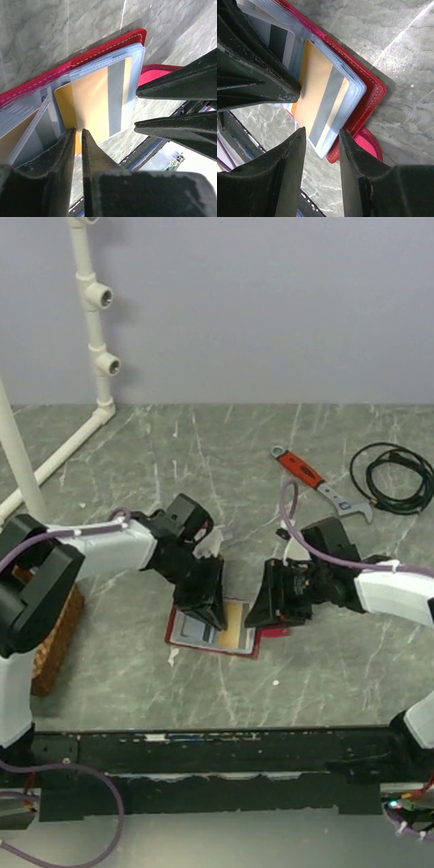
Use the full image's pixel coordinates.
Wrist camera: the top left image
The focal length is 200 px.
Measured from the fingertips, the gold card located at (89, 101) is 1 in away.
